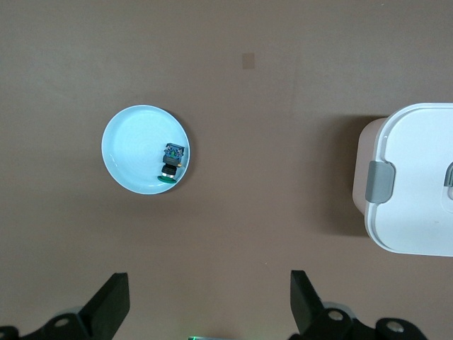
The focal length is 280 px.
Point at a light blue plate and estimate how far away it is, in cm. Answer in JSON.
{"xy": [137, 134], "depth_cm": 57.3}
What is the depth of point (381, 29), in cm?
51.0
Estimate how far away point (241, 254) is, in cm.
61.8
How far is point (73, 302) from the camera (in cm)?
66.8
